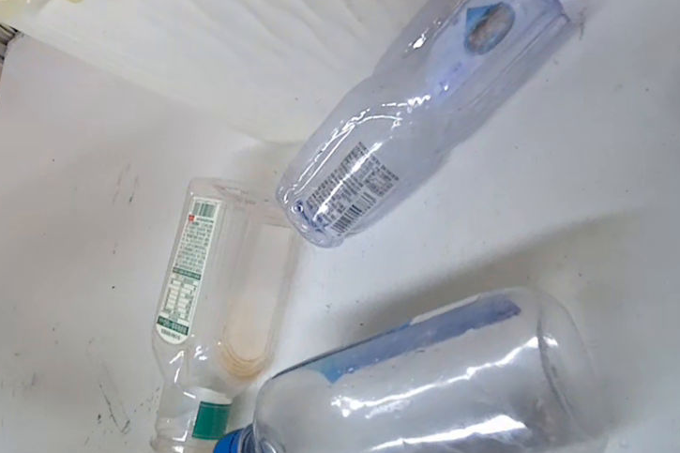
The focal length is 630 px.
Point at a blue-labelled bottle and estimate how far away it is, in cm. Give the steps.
Pixel: (497, 22)
Opposite edges: (399, 37), (486, 118)
Size in the image = sqrt((486 - 399)^2 + (118 - 37)^2) = 119 px
True size ≈ 5.5 cm
Depth = focal length * true size / size in the image = 630 * 5.5 / 119 = 29.1 cm
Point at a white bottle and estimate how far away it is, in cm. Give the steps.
Pixel: (234, 252)
Opposite edges: (154, 324), (273, 354)
Size in the image = sqrt((273 - 154)^2 + (354 - 324)^2) = 123 px
True size ≈ 7.3 cm
Depth = focal length * true size / size in the image = 630 * 7.3 / 123 = 37.4 cm
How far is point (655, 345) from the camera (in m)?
0.243
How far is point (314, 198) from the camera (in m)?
0.316
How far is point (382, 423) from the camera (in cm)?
23.7
